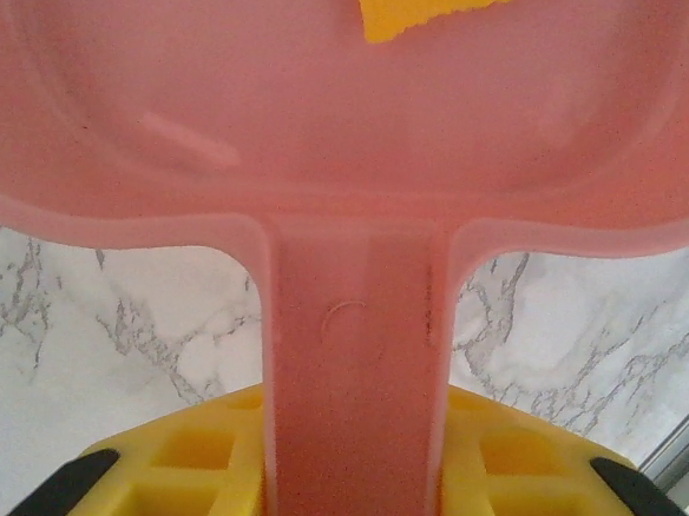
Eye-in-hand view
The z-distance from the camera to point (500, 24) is 8.7 cm.
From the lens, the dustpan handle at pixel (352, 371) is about 6.4 cm away.
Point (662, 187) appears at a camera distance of 6.9 cm.
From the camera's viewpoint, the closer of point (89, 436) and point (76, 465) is point (76, 465).
